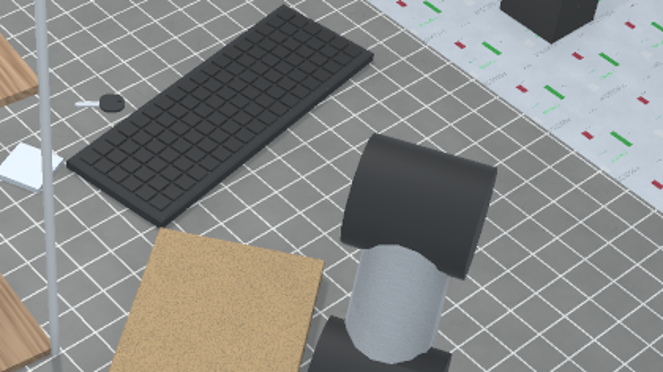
How far does the spot at (425, 303) sit from the box at (212, 345)? Between the box at (212, 345) and the spot at (425, 303), the distance is 1.2 feet.
Please report the distance between the lens and the tile at (26, 167). The camera sees the tile at (26, 167) at a depth of 5.0 feet.
The spot at (226, 96) to the tile at (26, 167), how far? As the crow flies, the spot at (226, 96) to the tile at (26, 167) is 0.8 feet.
The box at (212, 345) is how far from the camera? The box at (212, 345) is at a depth of 4.4 feet.
